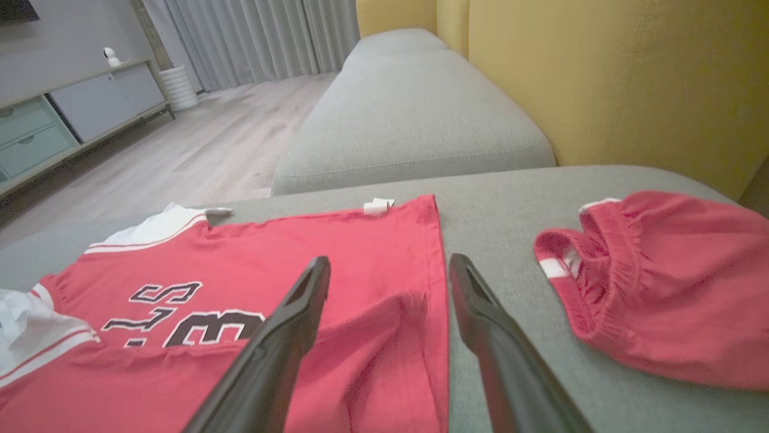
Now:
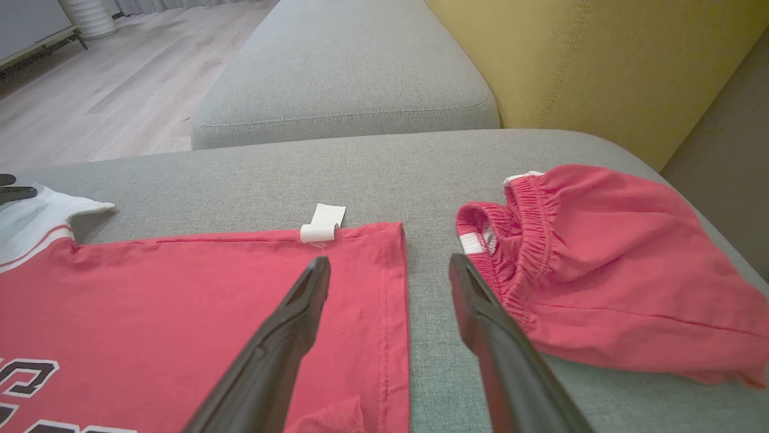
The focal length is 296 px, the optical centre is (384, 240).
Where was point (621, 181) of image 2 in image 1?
[701, 206]
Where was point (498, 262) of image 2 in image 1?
[584, 285]
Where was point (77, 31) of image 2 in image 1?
[168, 105]
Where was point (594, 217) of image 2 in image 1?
[679, 239]
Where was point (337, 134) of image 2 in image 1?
[400, 179]
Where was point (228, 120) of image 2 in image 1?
[305, 171]
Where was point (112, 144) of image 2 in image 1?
[194, 196]
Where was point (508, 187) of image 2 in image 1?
[585, 215]
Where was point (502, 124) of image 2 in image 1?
[558, 163]
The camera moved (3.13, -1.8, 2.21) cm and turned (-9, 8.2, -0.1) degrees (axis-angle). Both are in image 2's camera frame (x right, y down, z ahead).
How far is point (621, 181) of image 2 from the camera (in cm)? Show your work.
Same point in image 1: (701, 206)
Lens distortion: too large to triangulate
Depth by eye ≈ 22.8 cm
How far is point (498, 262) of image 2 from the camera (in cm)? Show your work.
Same point in image 1: (584, 285)
Lens distortion: small
With the camera's turn undone = (584, 285) rotated by (9, -8.2, 0.1) degrees = (526, 237)
Shift in x = 526 - 498 = 28 px
Pixels from centre = 526 - 384 = 142 px
Depth = (focal length × move right - pixels from centre × move ahead) / shift = (296 × 3.13 - 142 × 2.21) / 28 = (926.48 - 313.82) / 28 = 612.66 / 28 = 21.9 cm
